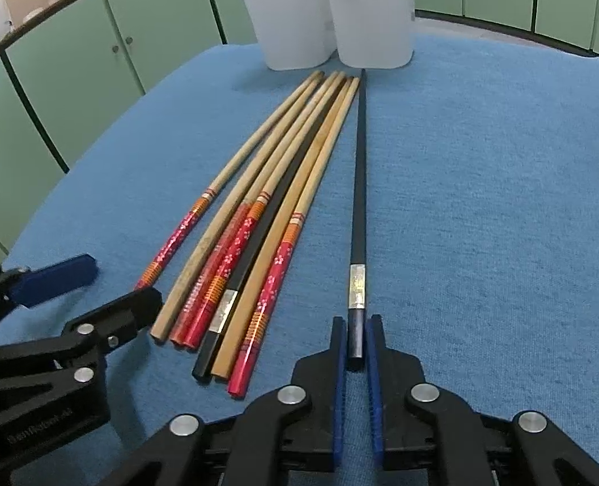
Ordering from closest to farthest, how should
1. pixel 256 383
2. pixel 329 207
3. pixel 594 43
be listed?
pixel 256 383, pixel 329 207, pixel 594 43

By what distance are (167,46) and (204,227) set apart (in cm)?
135.8

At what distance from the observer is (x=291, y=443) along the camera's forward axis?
0.066m

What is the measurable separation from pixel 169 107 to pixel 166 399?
276mm

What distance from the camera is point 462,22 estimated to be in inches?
65.68

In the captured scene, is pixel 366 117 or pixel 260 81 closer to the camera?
pixel 366 117

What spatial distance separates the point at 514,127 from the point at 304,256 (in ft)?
0.487

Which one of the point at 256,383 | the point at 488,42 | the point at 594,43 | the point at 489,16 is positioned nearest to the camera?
the point at 256,383

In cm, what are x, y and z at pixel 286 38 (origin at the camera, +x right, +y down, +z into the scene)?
(-1.7, -17.2, 25.9)

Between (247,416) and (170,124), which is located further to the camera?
(170,124)

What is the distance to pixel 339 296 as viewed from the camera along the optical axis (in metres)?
0.131

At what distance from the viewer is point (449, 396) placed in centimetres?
6.9

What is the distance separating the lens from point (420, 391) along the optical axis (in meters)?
0.072

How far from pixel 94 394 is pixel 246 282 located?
0.075m

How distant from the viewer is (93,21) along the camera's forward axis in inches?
35.91

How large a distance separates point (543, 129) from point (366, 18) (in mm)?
153

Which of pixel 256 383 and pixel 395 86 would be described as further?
pixel 395 86

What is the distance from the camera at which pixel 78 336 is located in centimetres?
10.1

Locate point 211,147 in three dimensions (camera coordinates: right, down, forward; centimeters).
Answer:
(-6.2, -6.4, 22.7)

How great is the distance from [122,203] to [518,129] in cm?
25.7

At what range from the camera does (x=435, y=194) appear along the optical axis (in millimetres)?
151

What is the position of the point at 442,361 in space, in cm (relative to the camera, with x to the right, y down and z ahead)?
(4.6, 4.0, 10.4)

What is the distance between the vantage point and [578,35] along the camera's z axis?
113.2 cm
